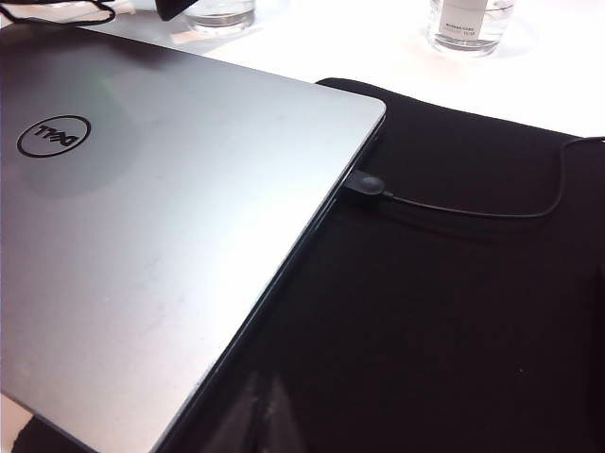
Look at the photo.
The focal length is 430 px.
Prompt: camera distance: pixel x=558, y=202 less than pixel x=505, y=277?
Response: Nope.

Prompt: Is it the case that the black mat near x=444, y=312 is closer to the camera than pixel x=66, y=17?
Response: Yep.

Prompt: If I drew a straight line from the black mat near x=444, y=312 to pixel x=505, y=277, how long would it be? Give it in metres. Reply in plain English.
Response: A straight line from the black mat near x=444, y=312 to pixel x=505, y=277 would be 0.037 m long.

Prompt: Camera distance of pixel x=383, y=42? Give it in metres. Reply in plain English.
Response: Judging by eye, pixel x=383, y=42 is 0.371 m from the camera.

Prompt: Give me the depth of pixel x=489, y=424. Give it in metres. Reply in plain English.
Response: Pixel x=489, y=424 is at a depth of 0.158 m.

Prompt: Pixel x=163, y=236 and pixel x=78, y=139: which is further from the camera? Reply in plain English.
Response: Checking pixel x=163, y=236 against pixel x=78, y=139, the farther from the camera turns out to be pixel x=78, y=139.

